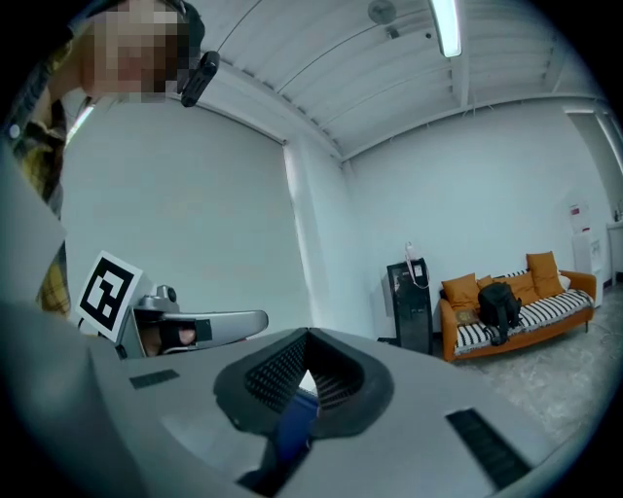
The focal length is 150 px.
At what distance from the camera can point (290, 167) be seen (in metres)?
1.322

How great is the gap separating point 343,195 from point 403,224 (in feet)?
2.643

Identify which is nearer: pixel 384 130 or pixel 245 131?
pixel 245 131

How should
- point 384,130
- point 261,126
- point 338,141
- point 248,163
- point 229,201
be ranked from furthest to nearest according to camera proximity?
point 338,141
point 384,130
point 261,126
point 248,163
point 229,201

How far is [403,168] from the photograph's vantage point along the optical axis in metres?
1.507

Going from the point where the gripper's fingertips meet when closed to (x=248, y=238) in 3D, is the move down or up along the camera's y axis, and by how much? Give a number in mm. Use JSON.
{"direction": "up", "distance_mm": 151}

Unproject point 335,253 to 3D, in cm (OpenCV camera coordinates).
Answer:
(21.3, -0.5, 125.4)

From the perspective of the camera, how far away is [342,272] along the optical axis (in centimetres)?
128.4

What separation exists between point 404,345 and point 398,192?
1752 millimetres

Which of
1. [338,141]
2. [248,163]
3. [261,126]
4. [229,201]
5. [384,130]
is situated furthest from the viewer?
[338,141]

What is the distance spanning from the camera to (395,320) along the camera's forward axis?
1.316 meters

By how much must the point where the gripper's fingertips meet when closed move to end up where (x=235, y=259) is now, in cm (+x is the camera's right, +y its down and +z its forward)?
(-43.7, -2.3, 70.4)

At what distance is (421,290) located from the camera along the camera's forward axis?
1.168m

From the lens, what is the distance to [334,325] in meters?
1.051

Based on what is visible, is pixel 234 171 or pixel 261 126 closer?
pixel 234 171

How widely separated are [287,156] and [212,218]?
3.466 ft

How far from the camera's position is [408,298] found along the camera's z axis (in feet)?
4.095

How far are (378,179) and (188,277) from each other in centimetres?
217.1

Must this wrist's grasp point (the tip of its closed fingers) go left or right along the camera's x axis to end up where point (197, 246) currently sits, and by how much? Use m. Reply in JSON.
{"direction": "left", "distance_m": 0.588}

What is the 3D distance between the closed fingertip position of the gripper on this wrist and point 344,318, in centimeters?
119.1

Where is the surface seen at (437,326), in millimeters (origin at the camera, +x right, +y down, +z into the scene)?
(1445, 824, 1265)

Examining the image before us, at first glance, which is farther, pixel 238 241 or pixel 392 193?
pixel 392 193

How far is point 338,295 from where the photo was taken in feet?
3.800

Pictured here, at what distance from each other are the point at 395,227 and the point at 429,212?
0.431m

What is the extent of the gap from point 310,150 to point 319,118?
0.535m

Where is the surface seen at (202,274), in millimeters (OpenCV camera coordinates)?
(-555, 107, 658)

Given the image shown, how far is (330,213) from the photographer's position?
1.353 meters
